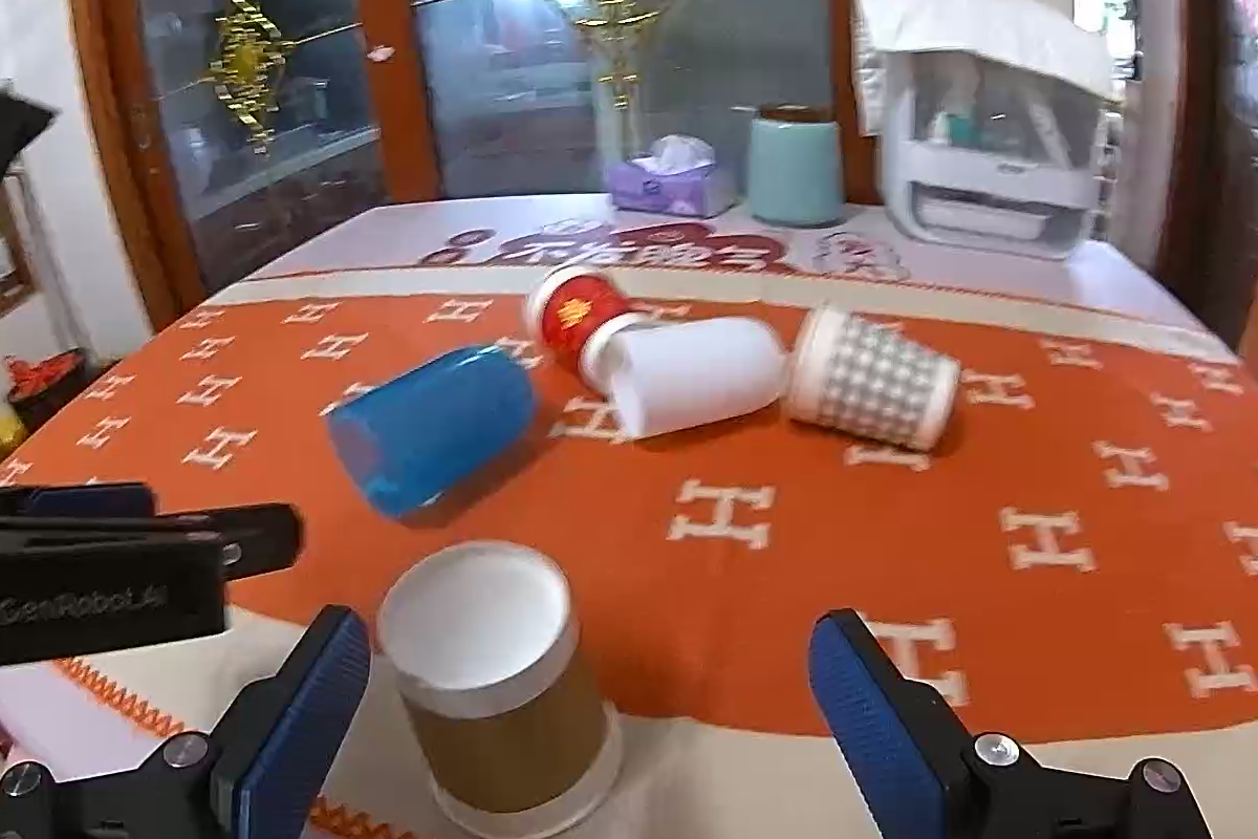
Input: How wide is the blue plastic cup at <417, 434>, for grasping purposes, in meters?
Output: About 0.065 m
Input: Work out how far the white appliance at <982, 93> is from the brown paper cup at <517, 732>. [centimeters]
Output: About 74.9 cm
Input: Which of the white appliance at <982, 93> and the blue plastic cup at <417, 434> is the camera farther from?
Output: The white appliance
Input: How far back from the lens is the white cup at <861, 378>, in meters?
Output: About 0.319 m
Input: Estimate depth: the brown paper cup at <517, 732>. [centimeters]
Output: About 16.3 cm
